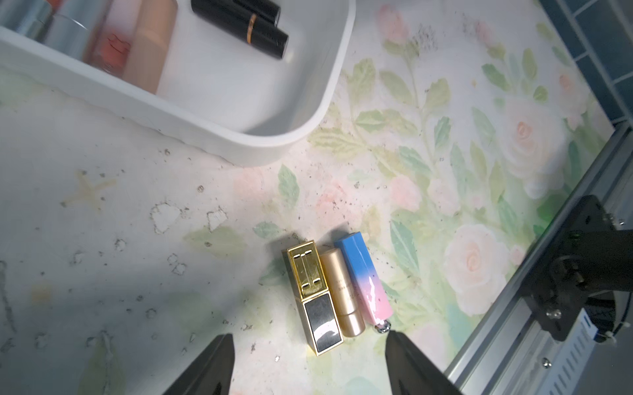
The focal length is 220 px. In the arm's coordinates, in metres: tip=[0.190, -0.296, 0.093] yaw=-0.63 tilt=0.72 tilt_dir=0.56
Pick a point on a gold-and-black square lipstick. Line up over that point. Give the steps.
Gold-and-black square lipstick: pixel (315, 300)
Going straight down, the gripper lands at: (276, 300)
Gap right in the image ≈ 0.025 m
Gap up in the image ≈ 0.002 m
Image right, in the arm's axes = (cos(yaw), sin(yaw)) = (cos(-0.63), sin(-0.63)) = (0.808, -0.589)
Image up, in the arm's axes = (-sin(yaw), cos(yaw)) = (0.589, 0.808)
Move = gap right × image right + gap up × image up = 0.025 × (0.808, -0.589) + 0.002 × (0.589, 0.808) = (0.021, -0.013) m
New position = tip + move = (0.190, -0.296) + (0.021, -0.013) = (0.211, -0.309) m
Distance to move = √(0.021² + (-0.013)²) = 0.025 m
Lined up before moving (within 0.02 m)? 0.025 ≥ 0.02, so no
